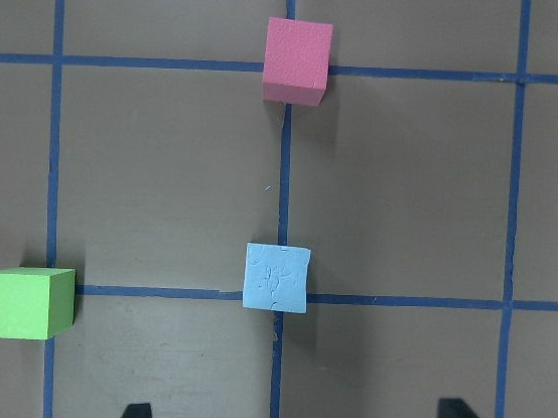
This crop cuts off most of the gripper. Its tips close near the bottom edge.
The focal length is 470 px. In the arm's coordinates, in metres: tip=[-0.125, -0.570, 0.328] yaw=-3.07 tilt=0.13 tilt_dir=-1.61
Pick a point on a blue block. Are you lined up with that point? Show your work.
Blue block: pixel (276, 269)
Spot straight below the gripper: (267, 311)
Gap right in the picture ≈ 0.009 m
Gap up in the picture ≈ 0.038 m
Picture right, in the arm's axes = (cos(yaw), sin(yaw)) = (cos(-3.07), sin(-3.07)) = (-0.997, -0.072)
Picture up, in the arm's axes = (-sin(yaw), cos(yaw)) = (0.072, -0.997)
Move = gap right · picture right + gap up · picture up = 0.009 · (-0.997, -0.072) + 0.038 · (0.072, -0.997) = (-0.006, -0.039) m
Target = tip + move = (-0.125, -0.570) + (-0.006, -0.039) = (-0.131, -0.609) m
Distance to move = √((-0.006)² + (-0.039)²) = 0.039 m
Lined up (within 0.02 m)? 0.039 ≥ 0.02, so no
